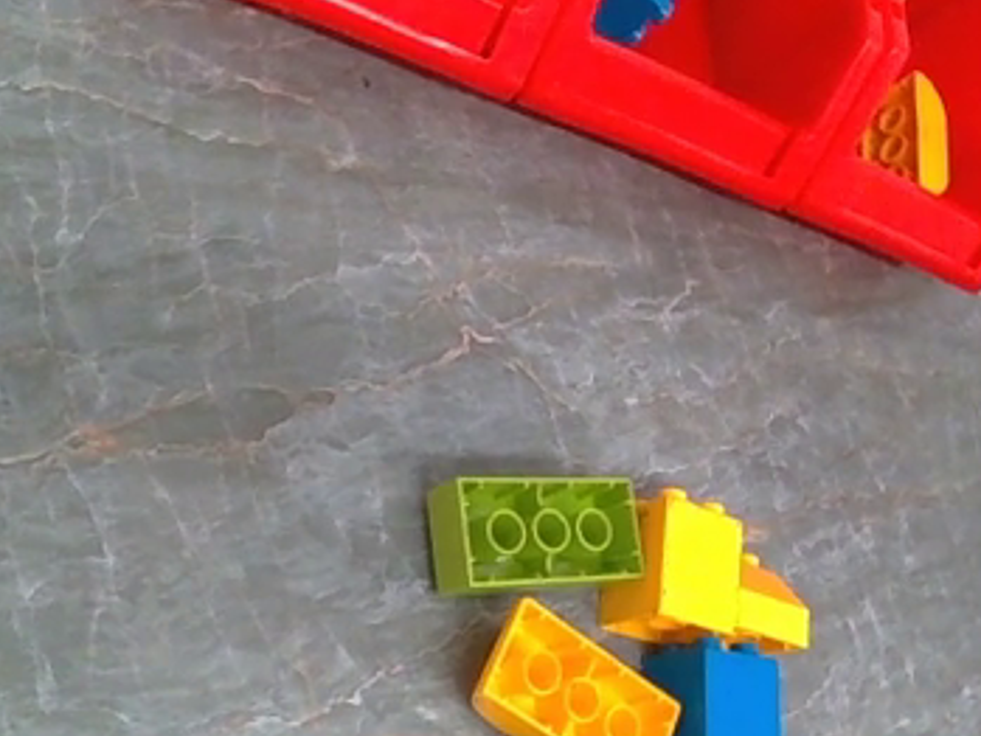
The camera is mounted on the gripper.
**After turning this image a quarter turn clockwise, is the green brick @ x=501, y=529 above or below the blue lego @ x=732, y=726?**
above

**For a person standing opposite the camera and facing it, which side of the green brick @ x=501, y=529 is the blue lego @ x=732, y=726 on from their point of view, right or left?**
left

